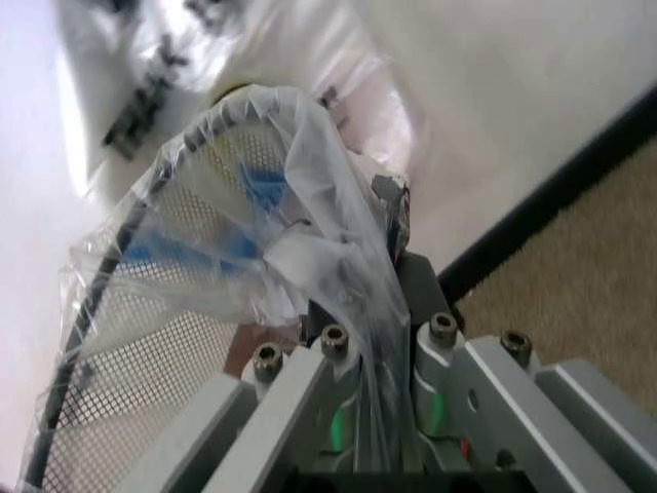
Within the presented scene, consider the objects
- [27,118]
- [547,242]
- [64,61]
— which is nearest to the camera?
[64,61]

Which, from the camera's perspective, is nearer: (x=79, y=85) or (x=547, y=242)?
(x=79, y=85)

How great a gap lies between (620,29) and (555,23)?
3.17 inches

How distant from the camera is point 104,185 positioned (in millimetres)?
337

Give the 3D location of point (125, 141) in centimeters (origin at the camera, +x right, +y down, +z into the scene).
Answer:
(-21.5, -8.7, 35.7)

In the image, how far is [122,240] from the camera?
0.204 m

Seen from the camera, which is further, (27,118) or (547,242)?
(547,242)

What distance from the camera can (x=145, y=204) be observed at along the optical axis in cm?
20.3

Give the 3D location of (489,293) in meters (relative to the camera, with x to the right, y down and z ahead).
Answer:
(0.248, 0.050, 0.502)

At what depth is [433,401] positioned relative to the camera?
0.322 feet

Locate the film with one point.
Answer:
(382, 309)

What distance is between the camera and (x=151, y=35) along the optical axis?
341mm

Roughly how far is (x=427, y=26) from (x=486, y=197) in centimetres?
19.5

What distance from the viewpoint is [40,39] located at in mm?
371

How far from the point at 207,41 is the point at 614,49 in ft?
1.558

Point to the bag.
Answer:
[308, 175]

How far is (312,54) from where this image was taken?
0.334 m

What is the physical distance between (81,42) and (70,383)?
0.904ft

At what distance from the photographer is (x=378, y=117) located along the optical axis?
13.87 inches
